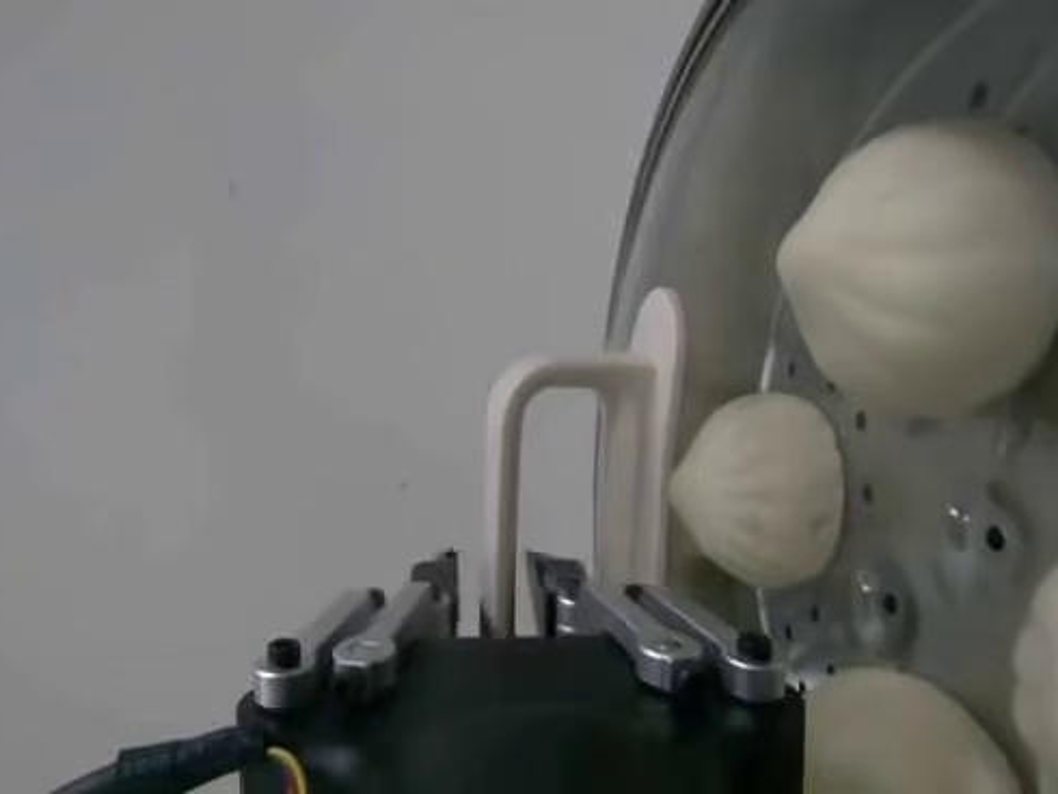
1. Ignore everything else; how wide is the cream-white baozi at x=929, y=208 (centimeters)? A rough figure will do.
7 centimeters
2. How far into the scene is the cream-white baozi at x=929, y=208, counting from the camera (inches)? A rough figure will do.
7 inches.
